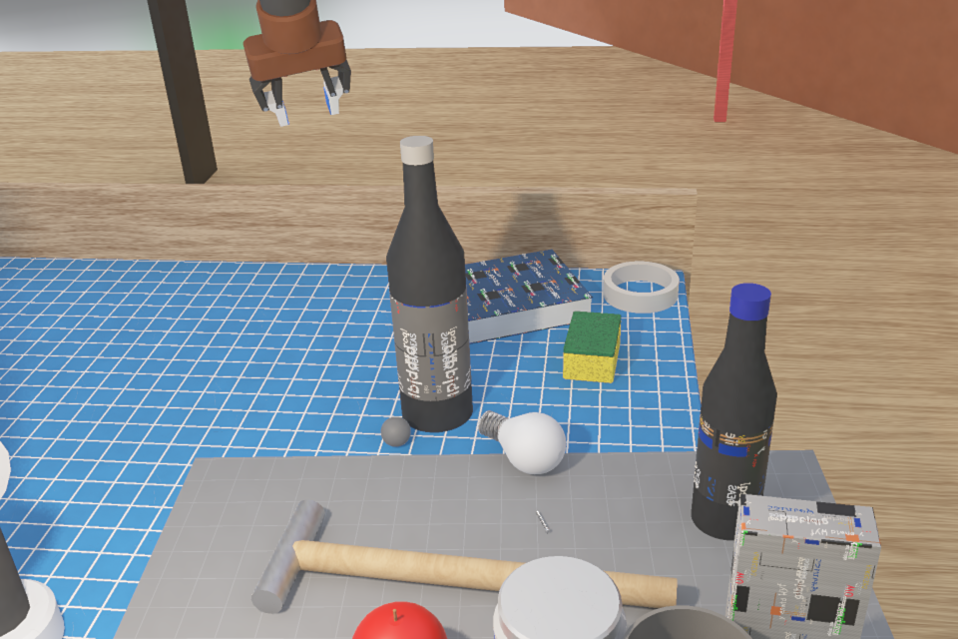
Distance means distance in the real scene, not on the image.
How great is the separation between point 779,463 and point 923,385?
1572 millimetres

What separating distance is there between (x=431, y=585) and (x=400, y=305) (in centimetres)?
26.7

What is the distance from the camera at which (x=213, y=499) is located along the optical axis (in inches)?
35.88

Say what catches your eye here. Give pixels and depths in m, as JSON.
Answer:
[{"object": "bulb", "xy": [527, 439], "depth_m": 0.891}, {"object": "bottle", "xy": [428, 302], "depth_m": 0.910}]

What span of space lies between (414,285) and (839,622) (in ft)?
1.533

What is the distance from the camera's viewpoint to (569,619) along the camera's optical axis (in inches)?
24.02

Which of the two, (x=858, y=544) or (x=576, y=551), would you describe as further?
(x=576, y=551)

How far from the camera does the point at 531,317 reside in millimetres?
1144

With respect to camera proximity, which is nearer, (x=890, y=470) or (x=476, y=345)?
(x=476, y=345)

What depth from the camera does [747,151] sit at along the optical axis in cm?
365.6

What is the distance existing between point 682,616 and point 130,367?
743 mm

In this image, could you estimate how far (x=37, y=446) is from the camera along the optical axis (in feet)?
3.268

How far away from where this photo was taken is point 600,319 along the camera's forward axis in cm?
109.2

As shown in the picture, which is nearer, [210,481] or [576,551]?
[576,551]

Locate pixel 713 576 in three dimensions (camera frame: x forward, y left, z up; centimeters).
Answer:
(80.1, -19.6, -21.5)

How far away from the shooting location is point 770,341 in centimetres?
248.6

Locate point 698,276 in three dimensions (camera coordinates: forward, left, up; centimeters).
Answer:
(281.2, -64.3, 12.7)

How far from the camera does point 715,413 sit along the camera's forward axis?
78.1cm
